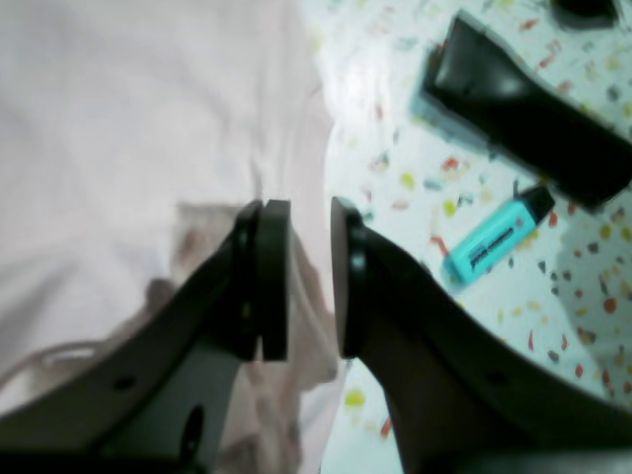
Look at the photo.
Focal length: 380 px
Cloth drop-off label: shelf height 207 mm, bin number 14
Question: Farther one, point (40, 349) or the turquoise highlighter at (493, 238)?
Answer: The turquoise highlighter at (493, 238)

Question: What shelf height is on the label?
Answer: The label gives a shelf height of 207 mm.

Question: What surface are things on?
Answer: A white surface with colourful speckles

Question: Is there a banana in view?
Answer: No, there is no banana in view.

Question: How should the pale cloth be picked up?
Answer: Pinch a raised fold gently

